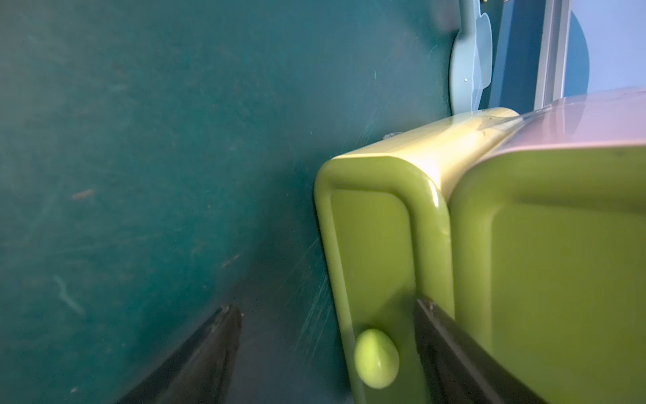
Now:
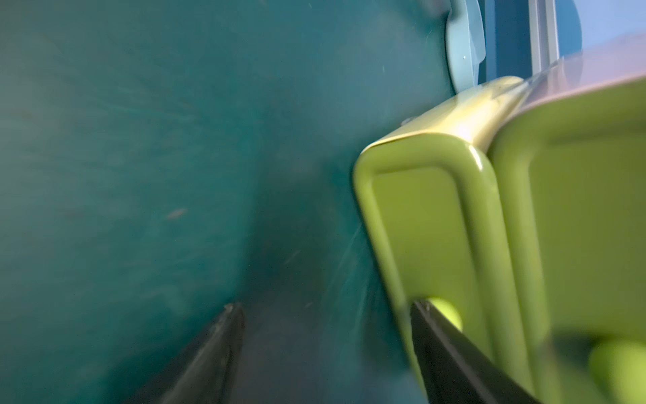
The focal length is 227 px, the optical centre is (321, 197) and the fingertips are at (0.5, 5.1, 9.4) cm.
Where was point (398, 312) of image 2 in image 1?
[344, 334]
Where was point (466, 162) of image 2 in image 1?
[422, 197]
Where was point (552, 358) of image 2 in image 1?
out of view
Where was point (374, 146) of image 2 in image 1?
[337, 159]
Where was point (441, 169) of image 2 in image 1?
[398, 198]
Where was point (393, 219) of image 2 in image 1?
[346, 239]
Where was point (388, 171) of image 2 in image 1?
[347, 188]
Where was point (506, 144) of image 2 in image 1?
[472, 188]
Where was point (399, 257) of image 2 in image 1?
[349, 280]
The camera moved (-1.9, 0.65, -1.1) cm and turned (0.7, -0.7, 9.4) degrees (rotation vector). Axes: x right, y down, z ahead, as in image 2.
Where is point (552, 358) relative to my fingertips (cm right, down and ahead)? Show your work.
Match in image 1: out of view, so can't triangulate
Depth ≈ 11.2 cm
Right of the camera ≈ 11.5 cm
Down from the camera ≈ 7.5 cm
Offset = (right, down, depth) − fingertips = (11.5, 7.5, 11.2) − (0.5, 5.1, 9.4) = (11.0, 2.4, 1.8) cm
If I closed now, would that point be between the fingertips? no
